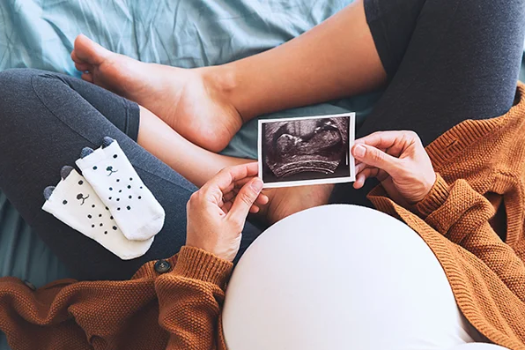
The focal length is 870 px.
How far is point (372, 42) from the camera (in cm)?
113.4
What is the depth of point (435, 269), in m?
0.900
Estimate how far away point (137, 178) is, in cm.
102.2
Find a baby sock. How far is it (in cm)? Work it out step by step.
Location: (89, 214)
Opposite edges: (50, 186), (137, 256)
Size in pixels = sqrt((137 - 50)^2 + (256 - 186)^2) = 112 px
Real size: about 13.0 cm
Distance = focal length * real size / size in pixels = 870 * 13.0 / 112 = 101.0 cm
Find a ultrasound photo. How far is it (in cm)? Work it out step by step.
Location: (306, 150)
Opposite edges: (259, 156), (351, 145)
Size in pixels = sqrt((351 - 259)^2 + (156 - 145)^2) = 93 px
Real size: about 10.9 cm
Distance = focal length * real size / size in pixels = 870 * 10.9 / 93 = 102.0 cm
